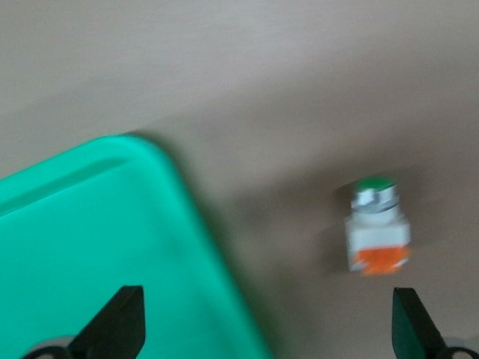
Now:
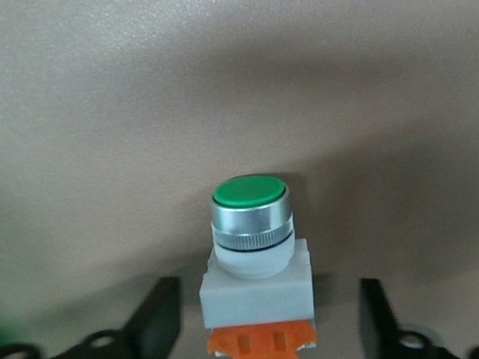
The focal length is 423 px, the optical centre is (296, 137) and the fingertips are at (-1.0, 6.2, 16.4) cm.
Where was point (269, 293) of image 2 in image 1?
[384, 233]
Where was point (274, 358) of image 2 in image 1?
[384, 267]
